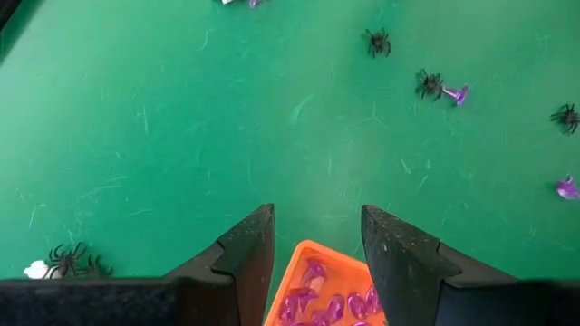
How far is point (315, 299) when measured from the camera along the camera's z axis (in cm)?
25.1

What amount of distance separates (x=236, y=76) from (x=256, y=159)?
8.2 cm

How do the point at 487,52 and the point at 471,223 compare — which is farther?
the point at 487,52

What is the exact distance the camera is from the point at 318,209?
267mm

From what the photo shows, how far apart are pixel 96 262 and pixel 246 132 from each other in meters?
0.166

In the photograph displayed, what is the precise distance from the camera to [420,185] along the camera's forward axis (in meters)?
0.281

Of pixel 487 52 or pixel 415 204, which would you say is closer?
pixel 415 204

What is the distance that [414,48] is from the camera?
0.985ft

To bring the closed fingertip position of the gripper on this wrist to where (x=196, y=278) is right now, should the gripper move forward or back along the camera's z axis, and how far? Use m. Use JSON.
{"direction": "back", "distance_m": 0.053}

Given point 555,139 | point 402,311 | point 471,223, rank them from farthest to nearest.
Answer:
point 555,139 > point 471,223 > point 402,311

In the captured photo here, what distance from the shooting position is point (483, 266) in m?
0.063

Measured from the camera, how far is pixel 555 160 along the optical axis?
0.299m

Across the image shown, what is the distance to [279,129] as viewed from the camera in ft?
0.898

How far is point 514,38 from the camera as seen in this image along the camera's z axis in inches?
12.38

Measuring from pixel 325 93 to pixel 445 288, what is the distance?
0.802 ft

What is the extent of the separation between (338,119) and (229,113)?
0.102m

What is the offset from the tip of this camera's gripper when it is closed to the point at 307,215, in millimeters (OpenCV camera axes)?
(4, 26, 156)

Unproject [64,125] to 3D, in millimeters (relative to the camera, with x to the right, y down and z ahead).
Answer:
(-199, -35, 254)

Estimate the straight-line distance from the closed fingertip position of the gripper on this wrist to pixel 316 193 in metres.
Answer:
0.160

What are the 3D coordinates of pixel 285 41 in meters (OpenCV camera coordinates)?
(-0.006, -0.122, 0.286)

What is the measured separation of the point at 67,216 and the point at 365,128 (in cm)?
27.4

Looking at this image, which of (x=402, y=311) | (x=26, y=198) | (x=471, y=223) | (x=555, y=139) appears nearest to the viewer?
(x=402, y=311)

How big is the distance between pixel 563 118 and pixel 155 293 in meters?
0.412

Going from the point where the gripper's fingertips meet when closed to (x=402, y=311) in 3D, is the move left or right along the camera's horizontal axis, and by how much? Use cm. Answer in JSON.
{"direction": "right", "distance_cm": 1.8}

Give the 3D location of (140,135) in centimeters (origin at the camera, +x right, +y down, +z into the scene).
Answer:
(-13.5, -2.7, 25.9)

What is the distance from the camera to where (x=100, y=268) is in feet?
0.791
